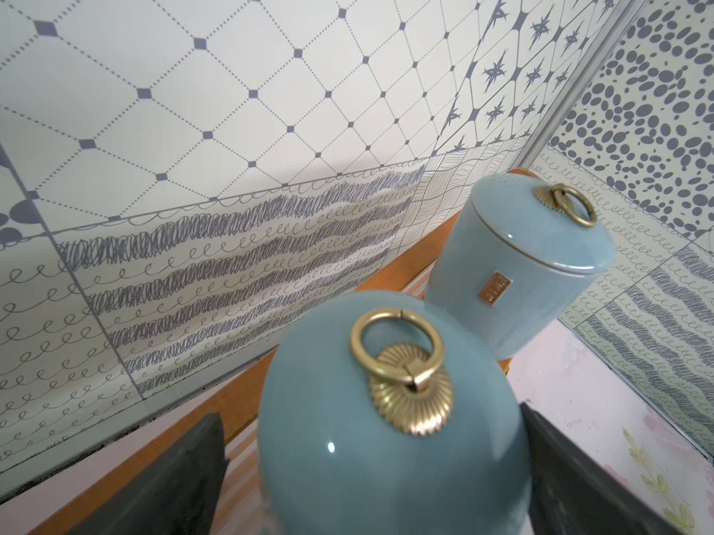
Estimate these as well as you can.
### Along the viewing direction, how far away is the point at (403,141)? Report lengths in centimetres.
Close to 37.4 cm.

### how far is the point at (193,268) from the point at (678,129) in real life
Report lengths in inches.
Roughly 31.1 in.

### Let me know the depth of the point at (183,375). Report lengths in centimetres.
41.7 cm.

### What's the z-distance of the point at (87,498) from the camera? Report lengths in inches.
I'd estimate 4.4 in.

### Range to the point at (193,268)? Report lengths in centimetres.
30.3 cm, roughly.

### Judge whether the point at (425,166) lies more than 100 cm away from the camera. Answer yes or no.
no

